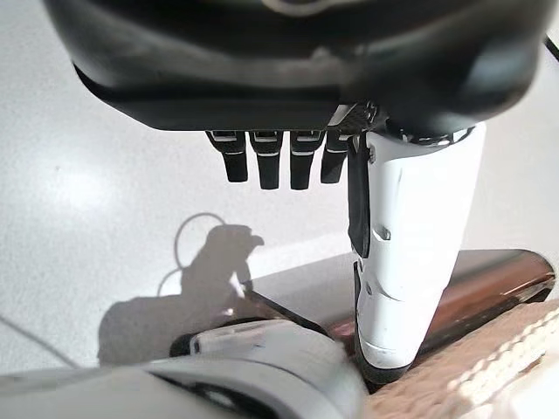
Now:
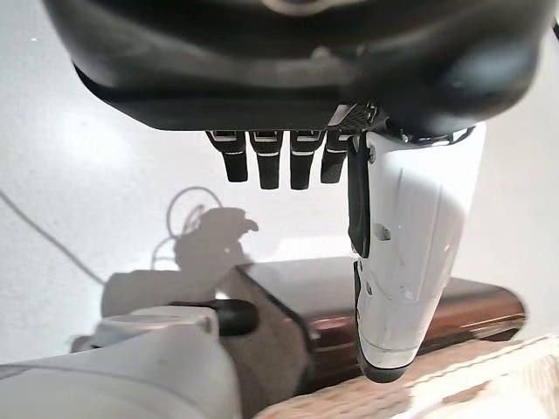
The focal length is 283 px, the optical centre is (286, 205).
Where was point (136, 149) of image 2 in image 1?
[120, 180]
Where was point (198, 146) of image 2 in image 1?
[183, 166]
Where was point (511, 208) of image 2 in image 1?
[509, 174]
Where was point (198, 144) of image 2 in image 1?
[183, 164]
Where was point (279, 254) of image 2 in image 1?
[284, 262]
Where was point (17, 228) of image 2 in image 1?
out of view
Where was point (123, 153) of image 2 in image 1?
[107, 186]
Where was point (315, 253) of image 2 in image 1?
[321, 254]
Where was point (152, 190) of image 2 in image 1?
[142, 219]
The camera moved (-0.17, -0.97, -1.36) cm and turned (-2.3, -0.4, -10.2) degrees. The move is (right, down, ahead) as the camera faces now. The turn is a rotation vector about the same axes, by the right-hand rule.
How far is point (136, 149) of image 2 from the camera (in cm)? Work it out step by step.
Match in image 1: (120, 180)
Lens distortion: small
With the camera's turn undone = (120, 180) rotated by (2.3, 0.4, 10.2) degrees = (130, 140)
Shift in y = 140 - 149 = -9 px, too small to triangulate
Estimated depth ≈ 38.5 cm
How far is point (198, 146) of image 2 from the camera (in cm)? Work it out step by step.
Match in image 1: (183, 166)
Lens distortion: small
With the camera's turn undone = (183, 166) rotated by (2.3, 0.4, 10.2) degrees = (194, 137)
Shift in y = 137 - 146 = -9 px, too small to triangulate
Estimated depth ≈ 40.8 cm
